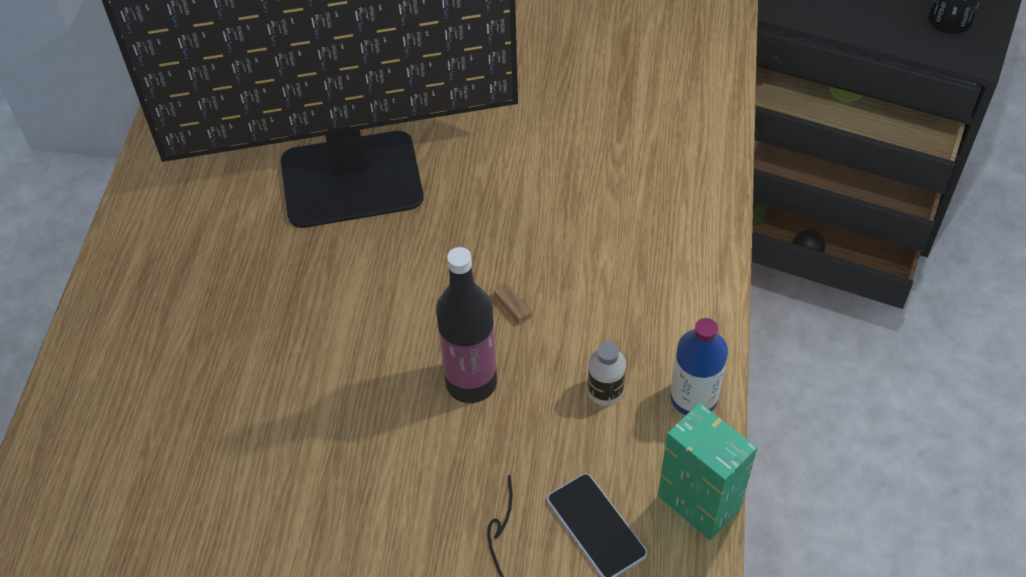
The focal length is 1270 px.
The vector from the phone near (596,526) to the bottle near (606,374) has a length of twenty-one centimetres.
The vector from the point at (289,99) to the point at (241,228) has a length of twenty-four centimetres.
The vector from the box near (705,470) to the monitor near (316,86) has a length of eighty-one centimetres.
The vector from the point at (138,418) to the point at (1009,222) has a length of one hundred ninety-four centimetres.
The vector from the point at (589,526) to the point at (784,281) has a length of one hundred eighteen centimetres.
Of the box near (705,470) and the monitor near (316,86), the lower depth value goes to the box.
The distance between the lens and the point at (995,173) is two hundred ninety centimetres.
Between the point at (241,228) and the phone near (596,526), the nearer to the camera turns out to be the phone near (596,526).
